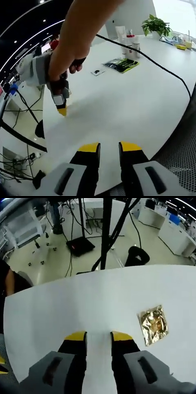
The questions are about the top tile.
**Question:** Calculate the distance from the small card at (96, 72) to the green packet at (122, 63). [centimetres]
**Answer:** They're about 13.0 cm apart.

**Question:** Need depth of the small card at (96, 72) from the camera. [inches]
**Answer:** Roughly 15.4 in from the viewpoint.

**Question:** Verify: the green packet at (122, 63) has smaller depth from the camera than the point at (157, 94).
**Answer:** No.

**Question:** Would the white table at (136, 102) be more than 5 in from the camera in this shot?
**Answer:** Yes.

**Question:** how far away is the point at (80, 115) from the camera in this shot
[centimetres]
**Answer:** The point at (80, 115) sits about 24.2 cm away.

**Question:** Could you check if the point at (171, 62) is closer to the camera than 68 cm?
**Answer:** Yes.

